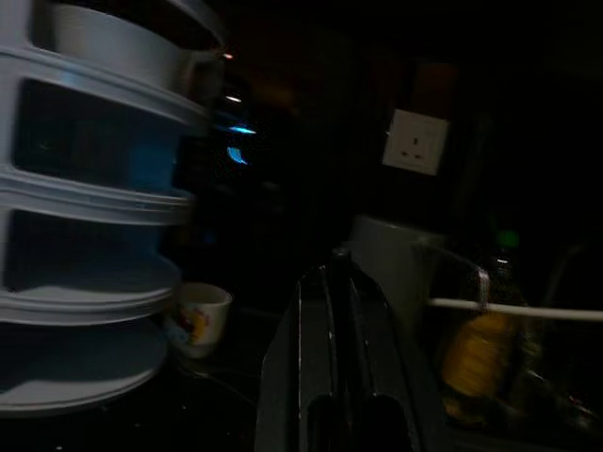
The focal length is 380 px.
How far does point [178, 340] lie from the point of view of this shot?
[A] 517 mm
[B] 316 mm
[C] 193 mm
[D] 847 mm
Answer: A
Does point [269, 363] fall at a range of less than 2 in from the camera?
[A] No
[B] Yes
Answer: A
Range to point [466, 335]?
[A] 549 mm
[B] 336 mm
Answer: A
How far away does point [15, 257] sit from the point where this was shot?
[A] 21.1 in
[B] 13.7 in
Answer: B
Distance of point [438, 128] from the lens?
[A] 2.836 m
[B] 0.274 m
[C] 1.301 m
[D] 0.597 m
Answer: D
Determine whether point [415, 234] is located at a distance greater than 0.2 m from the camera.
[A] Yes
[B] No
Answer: A
